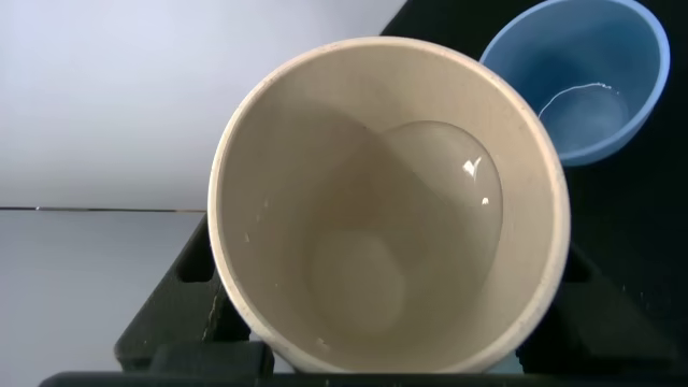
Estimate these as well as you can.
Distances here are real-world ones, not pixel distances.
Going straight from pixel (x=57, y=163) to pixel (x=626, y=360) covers 44.8 cm.
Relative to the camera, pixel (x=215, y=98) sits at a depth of 35.3 cm.
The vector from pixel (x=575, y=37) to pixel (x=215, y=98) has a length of 30.3 cm.
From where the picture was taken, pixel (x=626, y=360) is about 6.2 cm away.
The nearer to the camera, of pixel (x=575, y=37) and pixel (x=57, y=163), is pixel (x=575, y=37).
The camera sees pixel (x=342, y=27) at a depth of 33.4 cm.
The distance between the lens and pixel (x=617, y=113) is 22.2 cm.
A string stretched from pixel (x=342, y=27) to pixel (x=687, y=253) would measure 30.9 cm.
